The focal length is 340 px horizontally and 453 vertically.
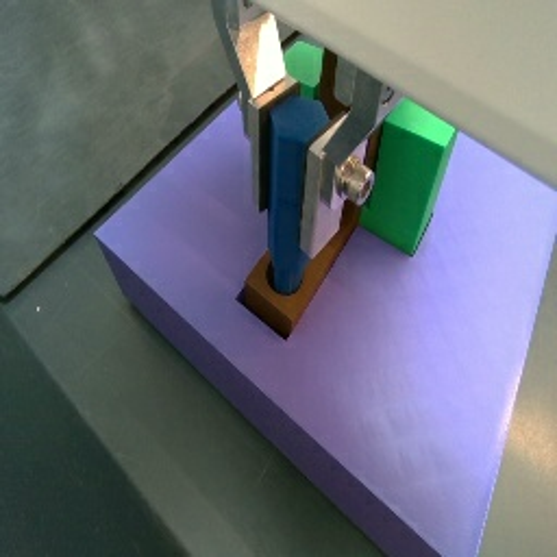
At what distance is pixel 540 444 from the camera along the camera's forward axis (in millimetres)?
193

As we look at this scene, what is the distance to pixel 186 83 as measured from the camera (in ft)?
1.130

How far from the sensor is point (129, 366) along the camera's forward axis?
228 mm

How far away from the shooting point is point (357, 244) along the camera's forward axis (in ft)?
0.653

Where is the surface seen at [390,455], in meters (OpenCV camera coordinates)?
(0.050, 0.056, 0.144)

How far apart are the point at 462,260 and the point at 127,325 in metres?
0.220

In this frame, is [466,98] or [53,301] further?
[53,301]

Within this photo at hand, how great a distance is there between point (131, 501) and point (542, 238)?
259mm

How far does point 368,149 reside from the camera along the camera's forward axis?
0.166 metres

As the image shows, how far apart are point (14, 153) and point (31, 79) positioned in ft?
0.157

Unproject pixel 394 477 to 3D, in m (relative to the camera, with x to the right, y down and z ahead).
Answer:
(0.051, 0.061, 0.139)

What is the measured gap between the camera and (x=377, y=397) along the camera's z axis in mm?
156

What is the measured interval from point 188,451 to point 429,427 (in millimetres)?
132

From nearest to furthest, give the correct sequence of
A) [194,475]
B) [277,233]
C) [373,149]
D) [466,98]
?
[466,98], [277,233], [373,149], [194,475]

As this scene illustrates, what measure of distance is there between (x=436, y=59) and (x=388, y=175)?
118mm

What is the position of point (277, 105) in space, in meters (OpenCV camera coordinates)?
(0.002, -0.050, 0.130)

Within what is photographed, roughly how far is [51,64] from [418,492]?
341mm

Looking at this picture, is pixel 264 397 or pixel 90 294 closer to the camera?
pixel 264 397

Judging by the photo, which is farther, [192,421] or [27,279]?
[27,279]

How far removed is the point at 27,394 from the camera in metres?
0.220

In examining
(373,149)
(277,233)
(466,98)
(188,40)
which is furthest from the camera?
(188,40)

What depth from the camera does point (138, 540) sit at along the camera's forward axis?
177 mm

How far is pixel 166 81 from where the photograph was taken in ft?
1.091
